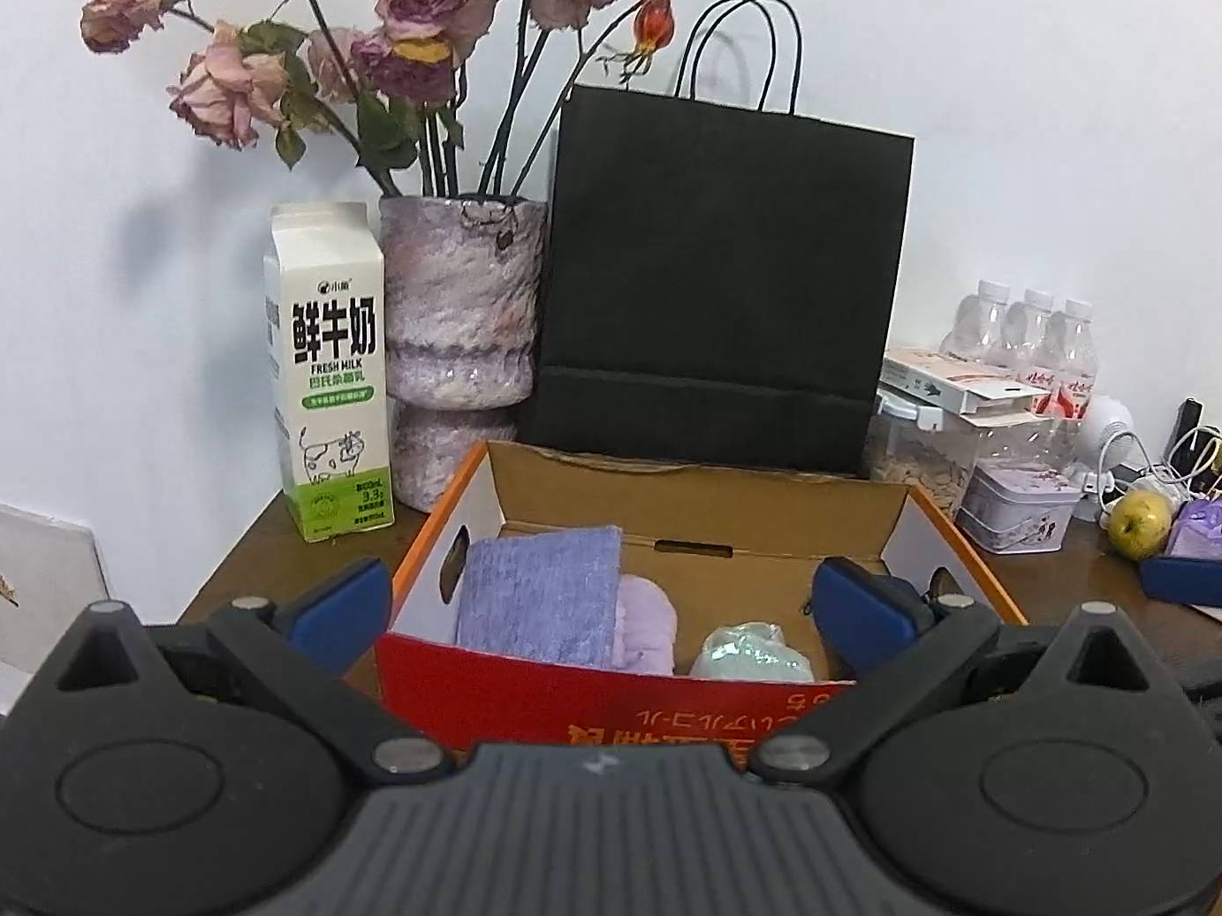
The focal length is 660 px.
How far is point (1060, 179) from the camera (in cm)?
51.7
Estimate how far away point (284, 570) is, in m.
0.393
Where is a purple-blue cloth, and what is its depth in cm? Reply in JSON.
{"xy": [541, 594], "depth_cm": 33.5}
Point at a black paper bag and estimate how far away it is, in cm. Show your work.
Position in the image: (722, 264)
Endpoints: (693, 461), (741, 109)
Size in pixels = sqrt((741 - 693)^2 + (461 - 109)^2) = 355 px
Actual size ≈ 25.2 cm
Distance from the camera = focal length * actual size / size in pixels = 660 * 25.2 / 355 = 46.9 cm
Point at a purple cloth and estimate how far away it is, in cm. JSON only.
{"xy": [643, 643], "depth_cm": 30.9}
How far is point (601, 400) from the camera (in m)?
0.463
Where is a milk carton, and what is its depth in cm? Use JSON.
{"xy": [324, 280], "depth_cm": 38.2}
